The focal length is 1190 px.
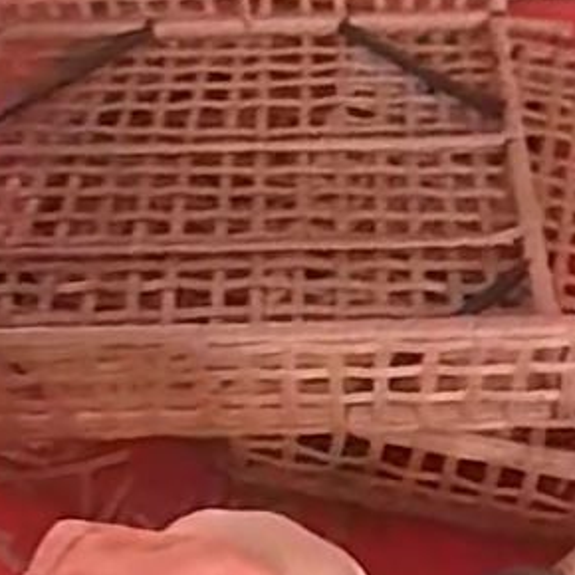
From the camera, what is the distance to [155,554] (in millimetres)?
485

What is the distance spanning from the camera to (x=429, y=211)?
3.777 ft

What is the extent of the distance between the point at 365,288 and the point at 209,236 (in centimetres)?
16.0

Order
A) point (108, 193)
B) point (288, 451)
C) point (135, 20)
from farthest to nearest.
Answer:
point (135, 20)
point (108, 193)
point (288, 451)

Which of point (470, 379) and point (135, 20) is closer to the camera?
point (470, 379)

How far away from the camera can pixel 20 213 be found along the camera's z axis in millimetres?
1174

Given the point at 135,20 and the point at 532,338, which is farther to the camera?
the point at 135,20

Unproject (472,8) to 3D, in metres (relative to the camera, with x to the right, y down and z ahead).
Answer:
(0.208, -0.312, 1.330)

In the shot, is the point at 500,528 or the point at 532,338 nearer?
the point at 532,338

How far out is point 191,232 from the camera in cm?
114.5

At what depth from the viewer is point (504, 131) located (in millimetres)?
1222

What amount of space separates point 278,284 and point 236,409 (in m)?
0.165

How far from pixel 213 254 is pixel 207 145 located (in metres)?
0.135

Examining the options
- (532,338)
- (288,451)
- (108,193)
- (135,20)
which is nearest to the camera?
(532,338)

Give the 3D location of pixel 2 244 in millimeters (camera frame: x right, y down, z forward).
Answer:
(-271, -40, 1153)

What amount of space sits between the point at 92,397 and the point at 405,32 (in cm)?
57.9

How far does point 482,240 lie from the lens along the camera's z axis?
1126mm

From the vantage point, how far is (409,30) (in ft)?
4.327

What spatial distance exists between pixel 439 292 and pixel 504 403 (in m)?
0.159

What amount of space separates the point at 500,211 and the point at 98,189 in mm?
393

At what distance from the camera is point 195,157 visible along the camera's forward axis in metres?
1.196

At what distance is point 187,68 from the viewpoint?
1.274m

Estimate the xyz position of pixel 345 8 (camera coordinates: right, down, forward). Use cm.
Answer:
(6.5, -30.8, 132.1)
